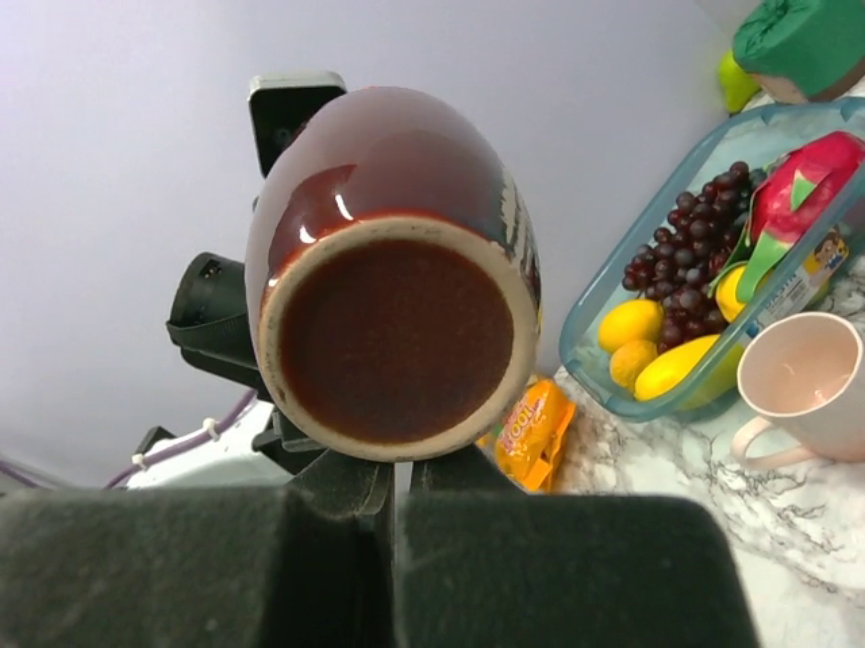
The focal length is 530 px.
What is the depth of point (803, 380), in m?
0.439
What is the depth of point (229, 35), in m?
0.616
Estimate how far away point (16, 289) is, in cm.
63.4
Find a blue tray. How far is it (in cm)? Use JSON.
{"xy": [758, 135], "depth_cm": 59.8}
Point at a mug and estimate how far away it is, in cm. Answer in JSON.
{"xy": [395, 276], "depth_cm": 8.0}
